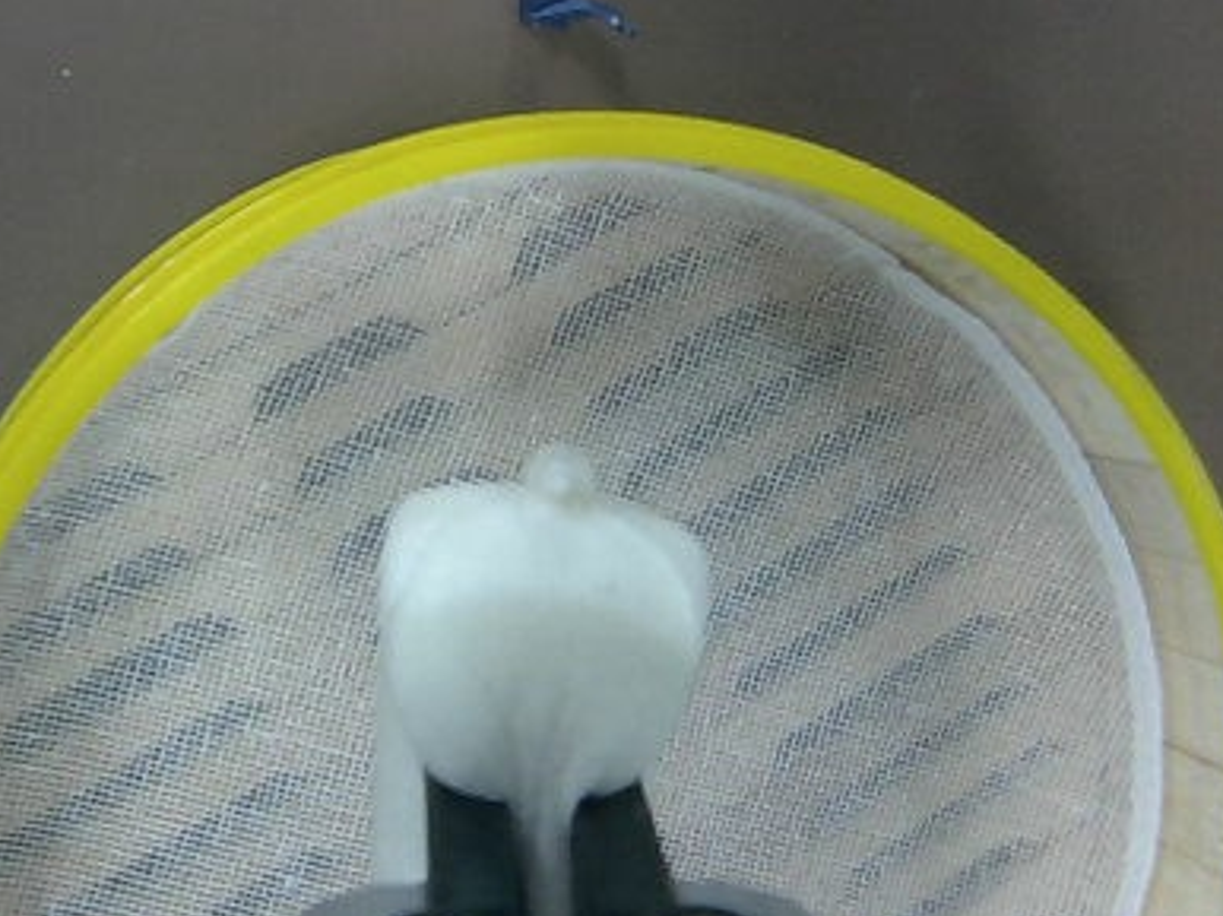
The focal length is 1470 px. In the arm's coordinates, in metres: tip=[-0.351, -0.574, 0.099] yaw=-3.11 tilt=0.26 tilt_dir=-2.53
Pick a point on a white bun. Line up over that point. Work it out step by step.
White bun: at (533, 622)
Spot straight below the gripper: (379, 666)
Error right in the image ≈ 0.003 m
Error up in the image ≈ 0.022 m
Image right, in the arm's axes = (cos(yaw), sin(yaw)) = (cos(-3.11), sin(-3.11)) = (-1.000, -0.032)
Image up, in the arm's axes = (-sin(yaw), cos(yaw)) = (0.032, -1.000)
Move = error right × image right + error up × image up = 0.003 × (-1.000, -0.032) + 0.022 × (0.032, -1.000) = (-0.002, -0.022) m
Target = tip + move = (-0.351, -0.574) + (-0.002, -0.022) = (-0.353, -0.596) m
Length of the move = √((-0.002)² + (-0.022)²) = 0.022 m
Lined up before moving (within 0.02 m)? 0.022 ≥ 0.02, so no
